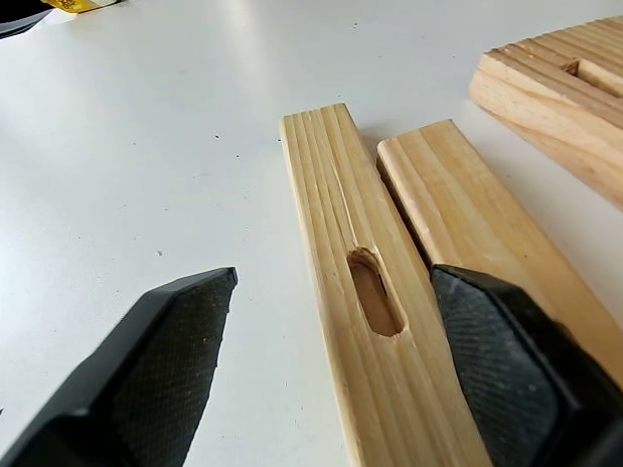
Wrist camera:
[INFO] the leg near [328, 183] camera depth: 13.3 cm.
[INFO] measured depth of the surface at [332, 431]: 8.7 cm.
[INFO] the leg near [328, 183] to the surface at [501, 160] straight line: 8.8 cm.
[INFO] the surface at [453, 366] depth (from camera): 8.2 cm.
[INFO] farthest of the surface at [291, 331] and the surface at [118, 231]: The surface at [118, 231].
